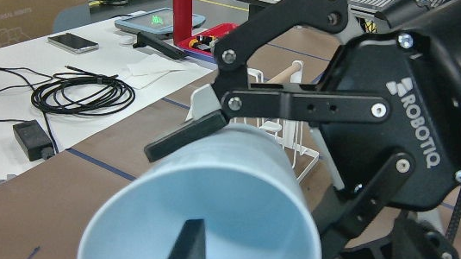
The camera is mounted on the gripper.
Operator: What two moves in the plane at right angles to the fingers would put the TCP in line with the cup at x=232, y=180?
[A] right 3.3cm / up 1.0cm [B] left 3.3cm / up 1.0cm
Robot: B
